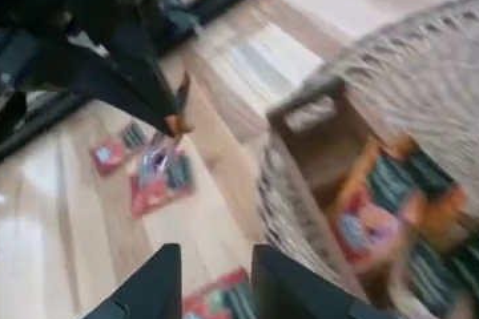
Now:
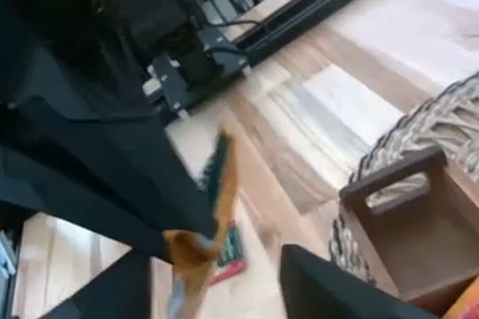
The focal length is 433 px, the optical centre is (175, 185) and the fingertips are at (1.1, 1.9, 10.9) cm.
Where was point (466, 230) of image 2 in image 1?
[356, 139]
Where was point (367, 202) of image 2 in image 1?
[287, 120]
